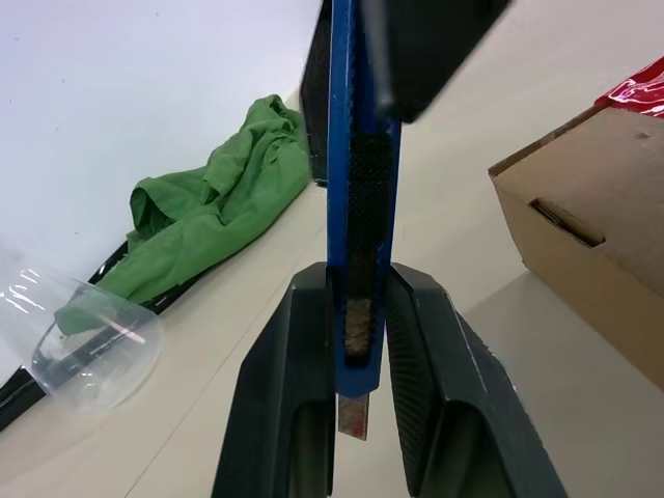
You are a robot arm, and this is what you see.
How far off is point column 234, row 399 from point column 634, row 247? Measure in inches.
4.3 inches
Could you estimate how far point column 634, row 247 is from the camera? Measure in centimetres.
10.8 centimetres
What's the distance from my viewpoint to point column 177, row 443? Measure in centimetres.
25.5 centimetres
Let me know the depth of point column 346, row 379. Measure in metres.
0.102 metres
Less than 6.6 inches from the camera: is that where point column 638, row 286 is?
Yep
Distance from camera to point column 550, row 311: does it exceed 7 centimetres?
Yep
